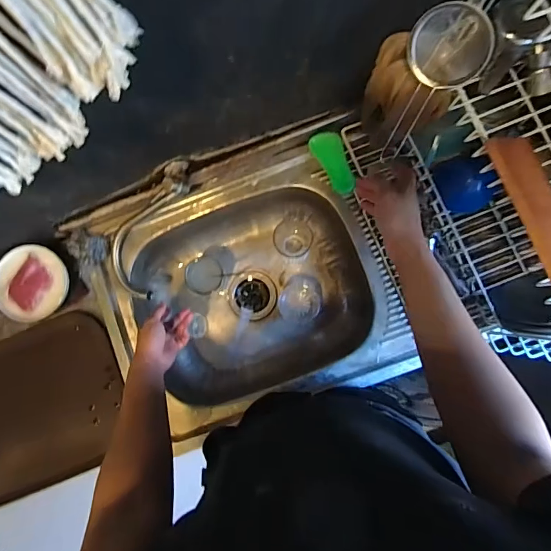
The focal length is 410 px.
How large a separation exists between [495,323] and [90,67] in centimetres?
72.6

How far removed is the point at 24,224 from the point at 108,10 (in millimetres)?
598

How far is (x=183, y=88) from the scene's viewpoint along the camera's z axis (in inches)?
21.28

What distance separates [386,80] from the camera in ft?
2.02

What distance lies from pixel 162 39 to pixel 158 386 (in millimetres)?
469

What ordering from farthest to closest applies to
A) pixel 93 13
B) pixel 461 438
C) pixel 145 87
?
1. pixel 145 87
2. pixel 461 438
3. pixel 93 13

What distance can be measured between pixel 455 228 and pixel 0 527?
1868mm

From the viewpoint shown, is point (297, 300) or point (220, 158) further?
point (297, 300)

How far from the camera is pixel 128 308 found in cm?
82.2

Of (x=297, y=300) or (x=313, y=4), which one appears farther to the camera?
(x=297, y=300)

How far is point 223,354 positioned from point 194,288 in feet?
0.63

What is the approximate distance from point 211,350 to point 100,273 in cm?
29.2

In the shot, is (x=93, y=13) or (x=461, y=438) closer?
(x=93, y=13)

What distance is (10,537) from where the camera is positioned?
61.12 inches

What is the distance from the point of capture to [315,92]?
0.68 meters

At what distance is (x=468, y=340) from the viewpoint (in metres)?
0.47

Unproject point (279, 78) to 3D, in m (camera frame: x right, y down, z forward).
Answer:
(0.004, -0.288, 0.597)

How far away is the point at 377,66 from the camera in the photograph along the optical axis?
63.2 cm

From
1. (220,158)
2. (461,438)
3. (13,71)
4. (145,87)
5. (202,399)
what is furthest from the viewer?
(202,399)

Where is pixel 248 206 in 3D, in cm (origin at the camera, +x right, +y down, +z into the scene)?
(-6.3, -15.6, 92.1)

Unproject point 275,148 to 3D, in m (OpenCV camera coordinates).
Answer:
(-0.001, -0.252, 0.816)

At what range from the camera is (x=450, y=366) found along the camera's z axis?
481mm

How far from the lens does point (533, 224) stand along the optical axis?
52.6cm
